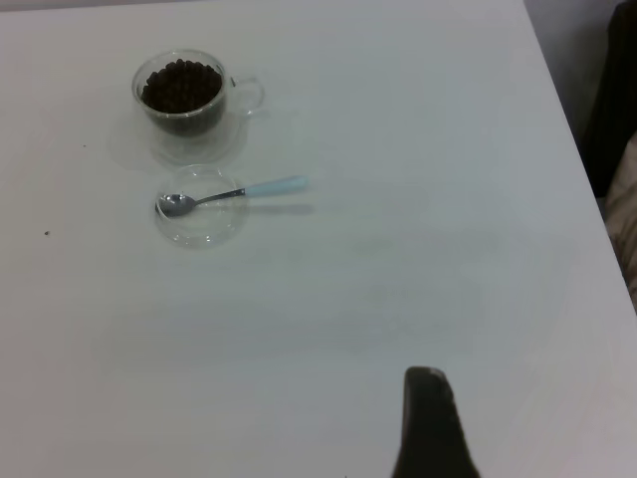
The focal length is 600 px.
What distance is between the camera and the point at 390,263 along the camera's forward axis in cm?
53.4

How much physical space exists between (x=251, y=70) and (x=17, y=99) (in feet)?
0.827

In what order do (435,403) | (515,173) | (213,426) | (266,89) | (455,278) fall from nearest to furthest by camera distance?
(435,403) < (213,426) < (455,278) < (515,173) < (266,89)

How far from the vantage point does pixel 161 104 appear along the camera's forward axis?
1.848ft

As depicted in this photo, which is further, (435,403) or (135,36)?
(135,36)

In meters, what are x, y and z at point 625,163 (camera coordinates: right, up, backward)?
(0.396, 0.103, -0.776)

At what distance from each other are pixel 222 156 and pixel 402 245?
0.202 m

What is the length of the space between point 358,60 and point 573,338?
369mm

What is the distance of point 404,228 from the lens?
554mm

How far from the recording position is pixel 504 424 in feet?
1.501

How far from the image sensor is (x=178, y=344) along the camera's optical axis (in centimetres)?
50.0

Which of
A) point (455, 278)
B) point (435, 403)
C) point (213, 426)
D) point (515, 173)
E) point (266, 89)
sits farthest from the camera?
point (266, 89)

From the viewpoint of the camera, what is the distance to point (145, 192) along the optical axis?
584 mm

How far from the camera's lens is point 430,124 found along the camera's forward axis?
619 millimetres

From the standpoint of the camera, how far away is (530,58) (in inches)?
26.24

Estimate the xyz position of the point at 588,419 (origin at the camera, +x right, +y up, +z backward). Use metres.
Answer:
(0.206, -0.131, -0.458)

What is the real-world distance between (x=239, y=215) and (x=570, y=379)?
1.029ft

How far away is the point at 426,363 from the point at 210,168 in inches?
11.01

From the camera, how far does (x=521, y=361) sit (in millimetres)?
483

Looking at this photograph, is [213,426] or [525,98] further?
[525,98]

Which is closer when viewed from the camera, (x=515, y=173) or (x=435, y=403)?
(x=435, y=403)

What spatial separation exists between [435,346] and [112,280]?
283 mm

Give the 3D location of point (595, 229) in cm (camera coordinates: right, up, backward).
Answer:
(25.3, 1.4, -54.8)
